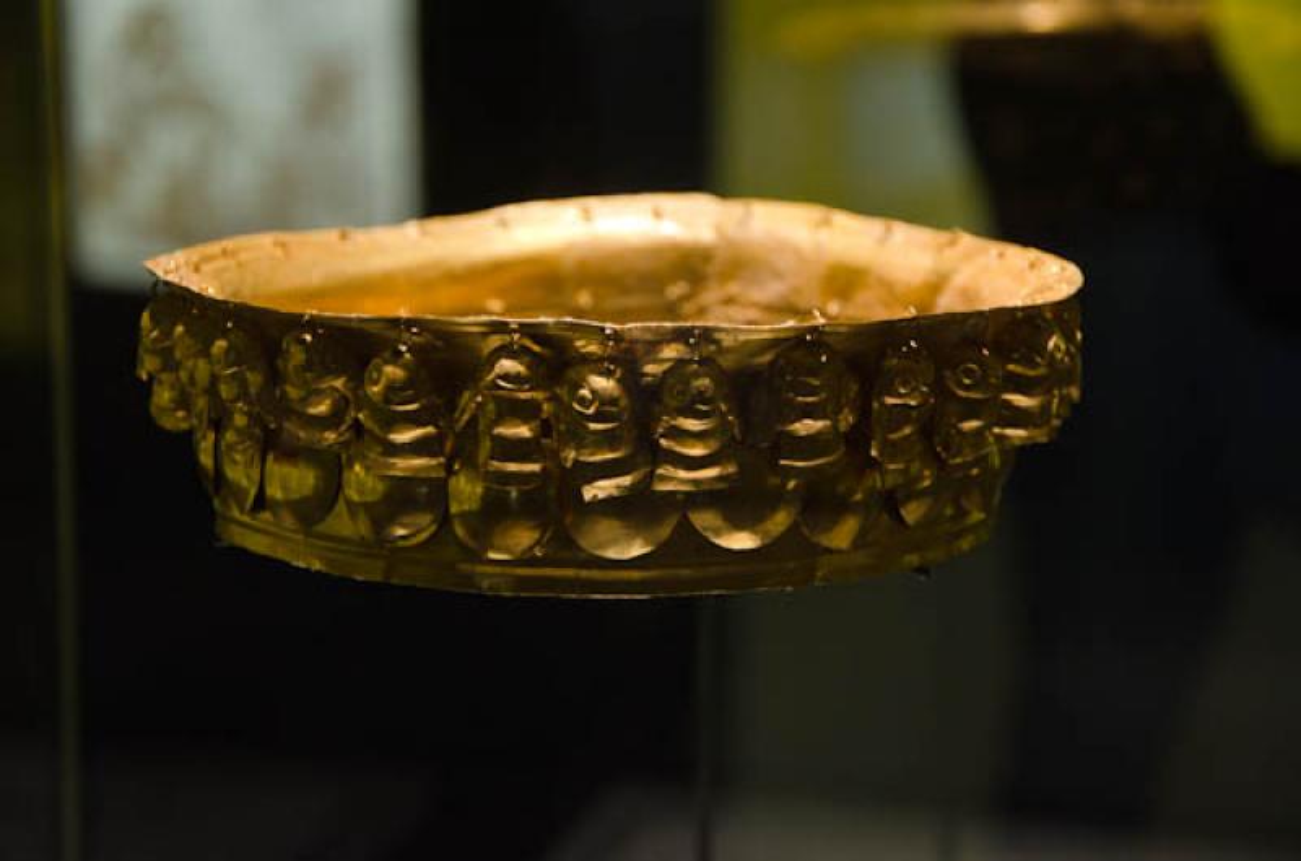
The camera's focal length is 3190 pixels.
the gold bowl distance to camera: 65 cm
the spot at pixel <1052, 140> distance to camera: 95 cm
the spot at pixel <91, 34> distance to camera: 97 cm
the spot at pixel <550, 363> distance to camera: 65 cm
the spot at pixel <475, 422> distance to camera: 66 cm
est. distance the gold bowl located at <613, 389> to the spot at pixel <1052, 140>: 34 cm
